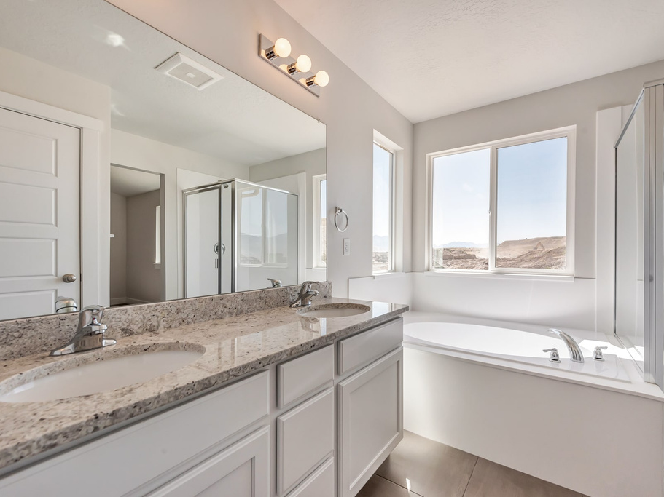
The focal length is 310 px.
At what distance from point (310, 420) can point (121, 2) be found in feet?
5.09

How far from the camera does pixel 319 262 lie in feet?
6.35

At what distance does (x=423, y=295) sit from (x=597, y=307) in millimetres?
1352

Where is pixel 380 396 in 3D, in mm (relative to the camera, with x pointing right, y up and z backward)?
(237, -710, -1467)

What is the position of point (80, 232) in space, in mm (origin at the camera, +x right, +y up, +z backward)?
(-761, 49, -976)

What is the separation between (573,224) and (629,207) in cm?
52

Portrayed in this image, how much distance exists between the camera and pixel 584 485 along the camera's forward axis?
4.73ft

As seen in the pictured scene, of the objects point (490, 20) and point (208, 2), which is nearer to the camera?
point (208, 2)

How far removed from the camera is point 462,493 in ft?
4.91

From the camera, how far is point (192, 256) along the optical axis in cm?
128

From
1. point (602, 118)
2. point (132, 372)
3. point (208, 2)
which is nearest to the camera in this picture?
point (132, 372)

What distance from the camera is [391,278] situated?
8.95 ft

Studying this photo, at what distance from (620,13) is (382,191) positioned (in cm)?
183

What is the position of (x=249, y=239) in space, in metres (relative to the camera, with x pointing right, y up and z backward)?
(-0.40, 0.05, -1.55)

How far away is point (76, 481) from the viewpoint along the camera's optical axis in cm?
53

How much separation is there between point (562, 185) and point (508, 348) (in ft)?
4.56

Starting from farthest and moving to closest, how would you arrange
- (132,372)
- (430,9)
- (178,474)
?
(430,9) > (132,372) > (178,474)

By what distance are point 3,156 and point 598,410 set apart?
95.0 inches

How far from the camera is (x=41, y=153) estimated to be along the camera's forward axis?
2.95ft

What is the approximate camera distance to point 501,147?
8.89ft

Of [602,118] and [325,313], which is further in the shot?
[602,118]

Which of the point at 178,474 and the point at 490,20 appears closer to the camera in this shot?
the point at 178,474

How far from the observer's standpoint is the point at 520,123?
255 centimetres
